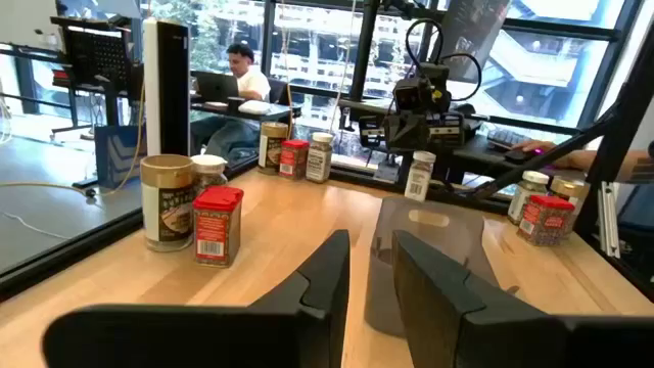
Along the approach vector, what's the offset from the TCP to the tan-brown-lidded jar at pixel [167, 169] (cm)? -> 26.4cm
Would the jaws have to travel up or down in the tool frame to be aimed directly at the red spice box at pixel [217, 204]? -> Down
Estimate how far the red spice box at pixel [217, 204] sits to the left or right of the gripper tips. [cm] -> Left: 14.1cm
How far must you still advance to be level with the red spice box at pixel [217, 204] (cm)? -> 25.3cm
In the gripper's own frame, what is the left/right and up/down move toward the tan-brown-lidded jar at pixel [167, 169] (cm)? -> Left: 19.8cm; down: 5.4cm
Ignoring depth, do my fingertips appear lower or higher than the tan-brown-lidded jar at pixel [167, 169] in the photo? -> Lower
